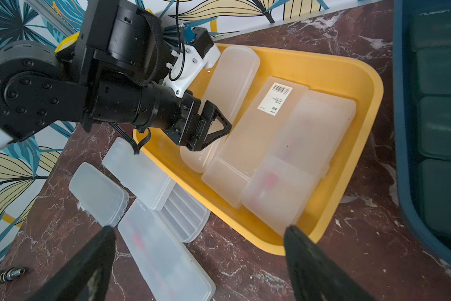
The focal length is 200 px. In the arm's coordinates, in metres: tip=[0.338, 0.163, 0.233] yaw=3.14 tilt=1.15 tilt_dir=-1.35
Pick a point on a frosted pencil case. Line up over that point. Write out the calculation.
Frosted pencil case: at (228, 81)
Going straight down, the gripper lands at: (275, 262)
Error right in the picture ≈ -0.010 m
Error up in the picture ≈ 0.239 m
Picture right, in the arm's axes = (cos(yaw), sin(yaw)) = (cos(3.14), sin(3.14)) = (-1.000, 0.002)
Picture up, in the arm's axes = (-sin(yaw), cos(yaw)) = (-0.002, -1.000)
Move = error right × picture right + error up × picture up = -0.010 × (-1.000, 0.002) + 0.239 × (-0.002, -1.000) = (0.010, -0.239) m
Target = tip + move = (0.338, 0.163) + (0.010, -0.239) = (0.348, -0.076) m
Distance to move = √(0.010² + (-0.239)²) = 0.239 m
Lined up already (within 0.02 m)? 0.239 ≥ 0.02, so no
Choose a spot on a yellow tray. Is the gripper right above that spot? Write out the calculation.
Yellow tray: at (367, 121)
Going straight down, the gripper lands at: (275, 262)
Error right in the picture ≈ 0.135 m
Error up in the picture ≈ 0.112 m
Picture right, in the arm's axes = (cos(yaw), sin(yaw)) = (cos(3.14), sin(3.14)) = (-1.000, 0.002)
Picture up, in the arm's axes = (-sin(yaw), cos(yaw)) = (-0.002, -1.000)
Move = error right × picture right + error up × picture up = 0.135 × (-1.000, 0.002) + 0.112 × (-0.002, -1.000) = (-0.135, -0.112) m
Target = tip + move = (0.338, 0.163) + (-0.135, -0.112) = (0.203, 0.051) m
Distance to move = √((-0.135)² + (-0.112)²) = 0.175 m
Lined up (within 0.02 m)? 0.175 ≥ 0.02, so no
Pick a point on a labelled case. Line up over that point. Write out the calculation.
Labelled case: at (264, 133)
Going straight down, the gripper lands at: (275, 262)
Error right in the picture ≈ 0.026 m, after correcting for the viewing angle (in raw pixels, the point is left of the landing spot)
Error up in the picture ≈ 0.156 m
Picture right, in the arm's axes = (cos(yaw), sin(yaw)) = (cos(3.14), sin(3.14)) = (-1.000, 0.002)
Picture up, in the arm's axes = (-sin(yaw), cos(yaw)) = (-0.002, -1.000)
Move = error right × picture right + error up × picture up = 0.026 × (-1.000, 0.002) + 0.156 × (-0.002, -1.000) = (-0.026, -0.156) m
Target = tip + move = (0.338, 0.163) + (-0.026, -0.156) = (0.312, 0.007) m
Distance to move = √((-0.026)² + (-0.156)²) = 0.158 m
Lined up already (within 0.02 m)? 0.158 ≥ 0.02, so no
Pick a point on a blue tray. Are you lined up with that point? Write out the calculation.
Blue tray: at (397, 103)
Going straight down, the gripper lands at: (275, 262)
Error right in the picture ≈ 0.166 m
Error up in the picture ≈ 0.123 m
Picture right, in the arm's axes = (cos(yaw), sin(yaw)) = (cos(3.14), sin(3.14)) = (-1.000, 0.002)
Picture up, in the arm's axes = (-sin(yaw), cos(yaw)) = (-0.002, -1.000)
Move = error right × picture right + error up × picture up = 0.166 × (-1.000, 0.002) + 0.123 × (-0.002, -1.000) = (-0.166, -0.123) m
Target = tip + move = (0.338, 0.163) + (-0.166, -0.123) = (0.172, 0.040) m
Distance to move = √((-0.166)² + (-0.123)²) = 0.207 m
Lined up (within 0.02 m)? 0.207 ≥ 0.02, so no
